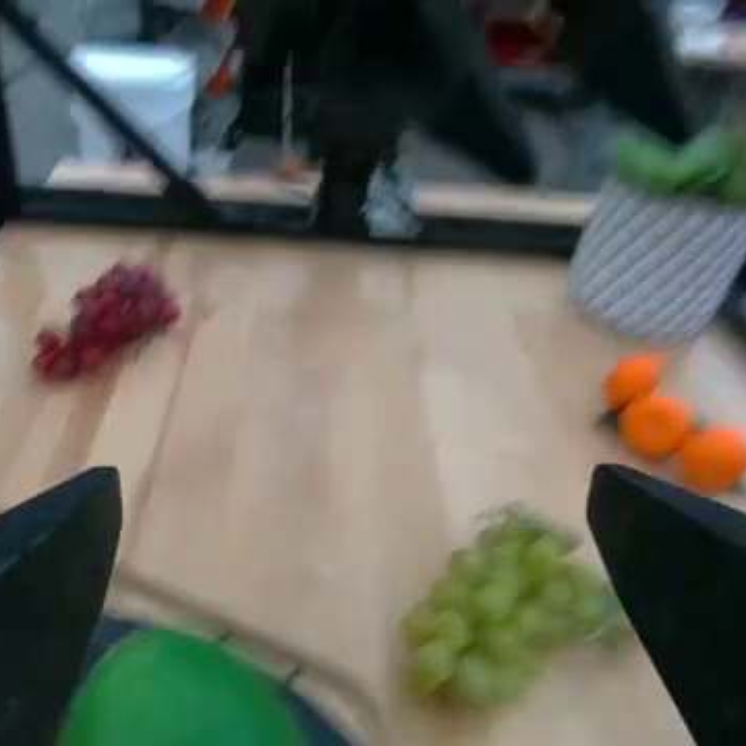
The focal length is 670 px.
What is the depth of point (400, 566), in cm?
38.9
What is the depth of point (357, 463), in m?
0.45
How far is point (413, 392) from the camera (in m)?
0.52
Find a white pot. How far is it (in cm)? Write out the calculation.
Location: (666, 247)
Opposite edges: (587, 221), (732, 283)
Span in the image = sqrt((732 - 587)**2 + (283 - 221)**2) = 158 px
Actual span ~ 12.9 cm
Distance from the camera = focal length * actual span / span in the image = 670 * 12.9 / 158 = 54.7 cm
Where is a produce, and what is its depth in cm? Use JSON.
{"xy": [514, 604], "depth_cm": 32.7}
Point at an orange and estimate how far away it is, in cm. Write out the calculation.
Location: (655, 415)
Opposite edges: (631, 449), (679, 400)
Span in the image = sqrt((679 - 631)**2 + (449 - 400)**2) = 69 px
Actual span ~ 4.6 cm
Distance from the camera = focal length * actual span / span in the image = 670 * 4.6 / 69 = 44.7 cm
